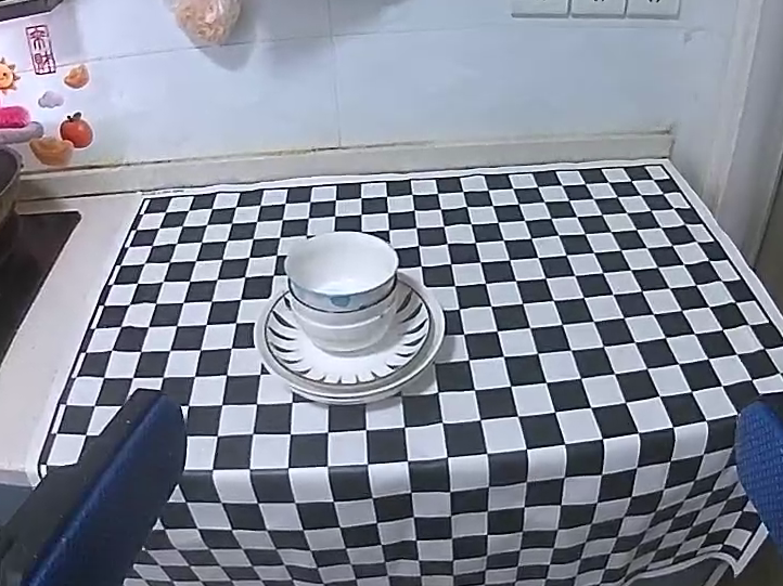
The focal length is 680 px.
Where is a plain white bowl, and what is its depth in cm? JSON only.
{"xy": [333, 269], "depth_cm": 62.1}
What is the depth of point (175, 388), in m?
0.62
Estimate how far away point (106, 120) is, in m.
0.90
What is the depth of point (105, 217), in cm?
89.0
